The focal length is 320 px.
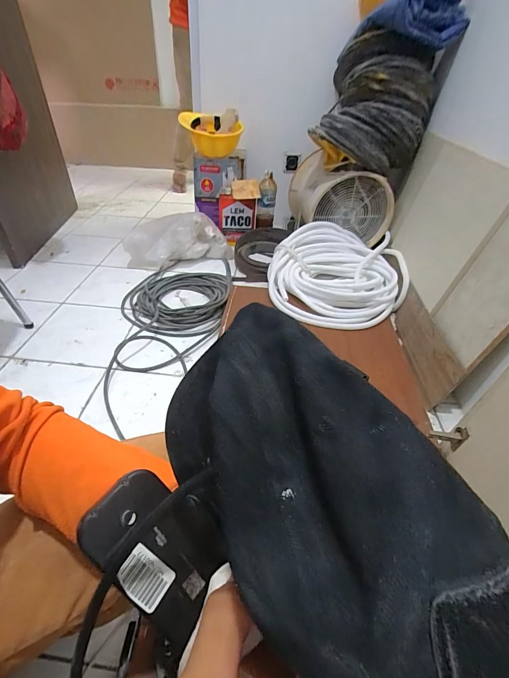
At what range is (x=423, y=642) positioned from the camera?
84 mm

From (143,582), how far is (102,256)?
1.571 meters

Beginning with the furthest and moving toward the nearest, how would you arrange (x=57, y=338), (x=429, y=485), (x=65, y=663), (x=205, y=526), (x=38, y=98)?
(x=38, y=98), (x=57, y=338), (x=65, y=663), (x=205, y=526), (x=429, y=485)

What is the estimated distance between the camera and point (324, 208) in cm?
138.2

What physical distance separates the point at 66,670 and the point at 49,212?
196.4cm

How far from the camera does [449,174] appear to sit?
3.624 feet

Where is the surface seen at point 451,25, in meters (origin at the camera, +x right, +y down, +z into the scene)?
(0.571, -0.923, 1.066)

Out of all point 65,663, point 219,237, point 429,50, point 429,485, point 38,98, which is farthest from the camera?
point 38,98

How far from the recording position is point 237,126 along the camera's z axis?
1434 mm

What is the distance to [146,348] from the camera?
0.996m

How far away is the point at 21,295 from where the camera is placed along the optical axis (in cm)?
118.9

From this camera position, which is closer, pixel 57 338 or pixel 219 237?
pixel 57 338

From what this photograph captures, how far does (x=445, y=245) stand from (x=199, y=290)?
899mm

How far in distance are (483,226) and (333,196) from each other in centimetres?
52.9

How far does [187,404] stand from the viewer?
0.593ft

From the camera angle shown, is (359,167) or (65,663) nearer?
(65,663)

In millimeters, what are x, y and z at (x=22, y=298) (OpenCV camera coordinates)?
(-912, -155, 1181)

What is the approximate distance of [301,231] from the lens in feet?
4.326

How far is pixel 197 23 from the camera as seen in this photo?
2120 millimetres

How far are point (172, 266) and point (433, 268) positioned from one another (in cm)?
104.5

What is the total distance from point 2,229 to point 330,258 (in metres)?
1.374

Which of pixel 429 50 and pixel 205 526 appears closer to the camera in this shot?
pixel 205 526

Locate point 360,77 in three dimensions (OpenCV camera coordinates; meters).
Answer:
(0.353, -0.898, 1.206)
